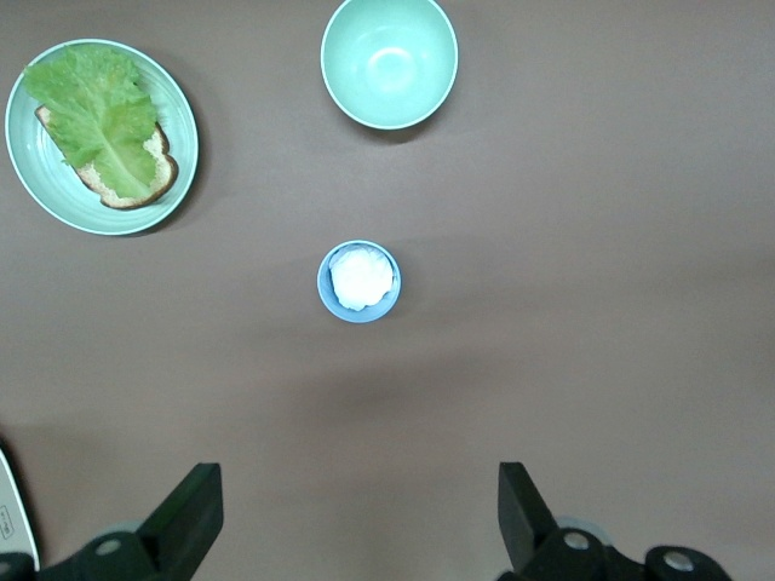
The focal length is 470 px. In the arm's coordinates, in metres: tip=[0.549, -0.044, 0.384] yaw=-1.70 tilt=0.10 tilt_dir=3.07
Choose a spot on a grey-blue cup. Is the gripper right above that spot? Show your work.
Grey-blue cup: pixel (369, 314)
Where the gripper would land: (379, 290)
Offset right in the image ~ -0.011 m
Offset up in the image ~ -0.025 m
Image right, in the arm's axes = (cos(yaw), sin(yaw)) = (cos(-1.70), sin(-1.70)) = (-0.129, -0.992)
Image up, in the arm's axes = (-sin(yaw), cos(yaw)) = (0.992, -0.129)
Move = offset right * image right + offset up * image up = -0.011 * (-0.129, -0.992) + (-0.025) * (0.992, -0.129) = (-0.023, 0.014) m
Target = tip + move = (0.549, -0.044) + (-0.023, 0.014) = (0.526, -0.030) m
Length of the move = sqrt((-0.023)**2 + 0.014**2) = 0.027 m
Lined up (within 0.02 m)? 0.027 >= 0.02, so no
